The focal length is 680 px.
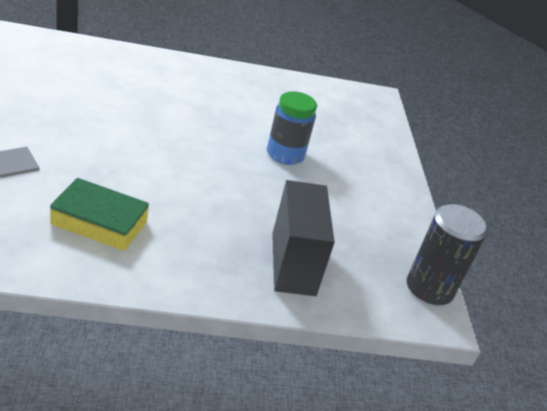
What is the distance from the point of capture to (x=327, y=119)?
1.20 m

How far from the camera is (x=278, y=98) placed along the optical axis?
122.0 cm

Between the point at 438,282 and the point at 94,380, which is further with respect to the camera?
the point at 94,380

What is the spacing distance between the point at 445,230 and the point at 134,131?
50.5cm

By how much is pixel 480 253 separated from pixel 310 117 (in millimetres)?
1533

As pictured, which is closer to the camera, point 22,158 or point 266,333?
point 266,333

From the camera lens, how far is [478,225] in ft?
2.72

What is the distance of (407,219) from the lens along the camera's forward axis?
1016 millimetres

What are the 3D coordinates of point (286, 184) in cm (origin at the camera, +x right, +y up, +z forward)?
(1.7, 2.7, 86.6)

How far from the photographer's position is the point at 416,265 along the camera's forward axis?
0.87 m

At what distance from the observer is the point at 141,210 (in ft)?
2.84

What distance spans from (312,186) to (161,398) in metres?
1.00

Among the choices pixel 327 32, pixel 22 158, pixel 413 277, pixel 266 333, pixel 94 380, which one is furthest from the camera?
pixel 327 32

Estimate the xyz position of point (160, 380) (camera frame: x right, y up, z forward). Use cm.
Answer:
(-28.4, -43.8, 171.5)

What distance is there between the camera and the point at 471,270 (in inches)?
90.16

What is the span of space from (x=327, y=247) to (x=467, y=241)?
6.57 inches

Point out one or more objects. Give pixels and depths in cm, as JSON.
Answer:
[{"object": "can", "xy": [446, 254], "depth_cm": 82.7}, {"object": "jar", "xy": [291, 128], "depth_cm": 101.7}]

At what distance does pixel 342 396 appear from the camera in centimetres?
178.7
